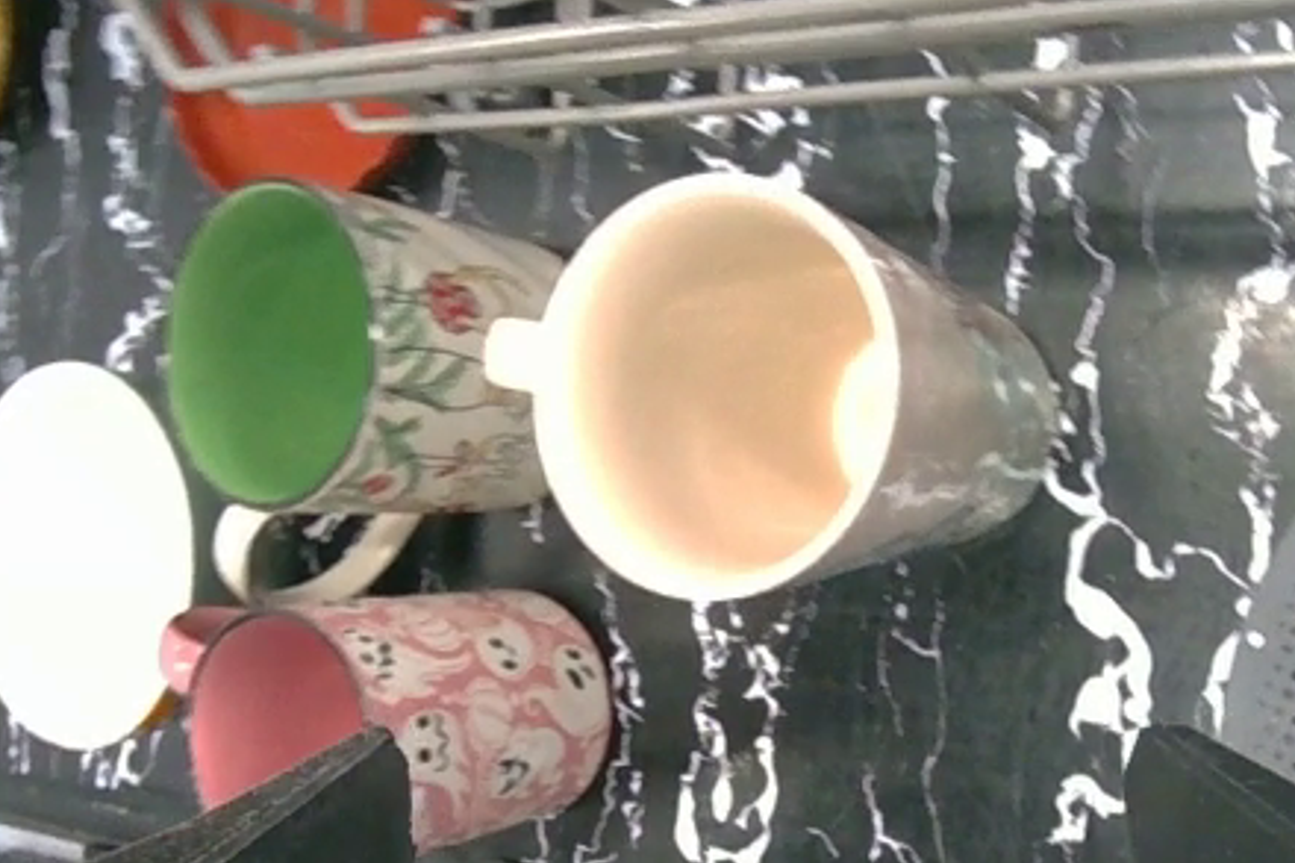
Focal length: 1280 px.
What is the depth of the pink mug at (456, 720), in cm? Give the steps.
Physical size ≈ 13.5 cm
Edges: (190, 735), (607, 712)
Apparent size = √((607 − 190)² + (735 − 712)²) = 418 px
Distance from the camera = focal length × physical size / apparent size = 1280 × 13.5 / 418 = 41.3 cm
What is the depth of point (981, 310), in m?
0.348
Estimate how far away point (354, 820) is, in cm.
12.8
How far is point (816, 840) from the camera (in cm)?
43.0
